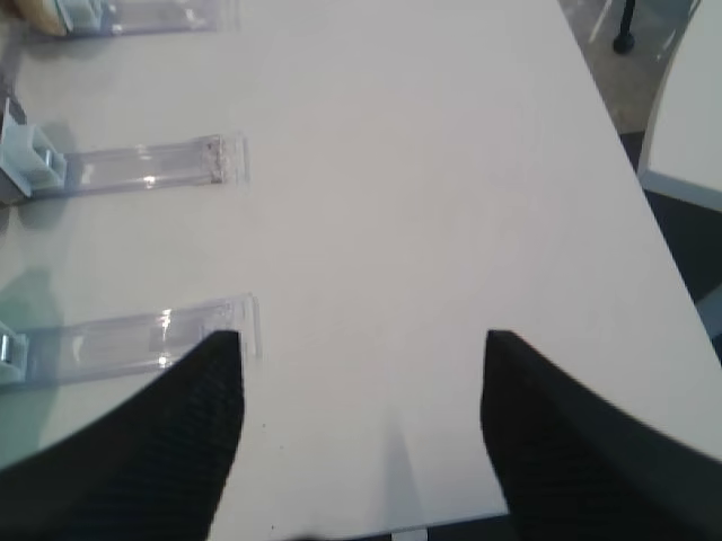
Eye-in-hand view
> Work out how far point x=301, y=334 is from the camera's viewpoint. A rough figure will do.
approx. 33 centimetres
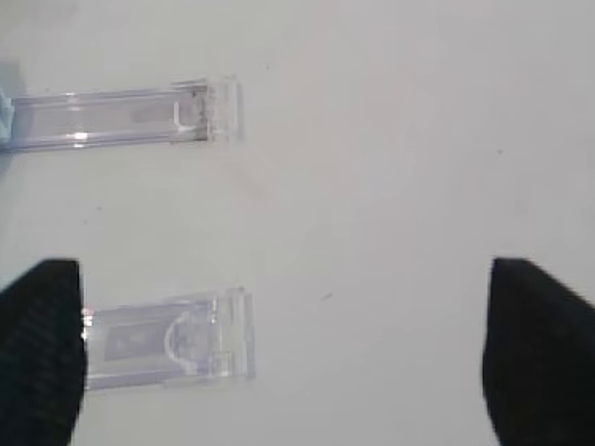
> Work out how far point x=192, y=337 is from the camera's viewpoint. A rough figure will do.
approx. 34 centimetres
